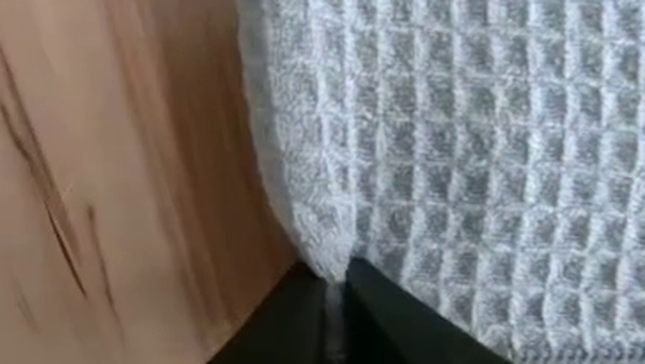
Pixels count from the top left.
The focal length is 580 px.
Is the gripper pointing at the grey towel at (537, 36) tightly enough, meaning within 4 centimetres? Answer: No
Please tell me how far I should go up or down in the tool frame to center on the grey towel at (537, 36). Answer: 4.5 centimetres up
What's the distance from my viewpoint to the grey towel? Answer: Around 10.1 centimetres
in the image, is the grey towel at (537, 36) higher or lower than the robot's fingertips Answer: Higher
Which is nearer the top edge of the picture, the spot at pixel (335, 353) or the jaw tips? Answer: The jaw tips
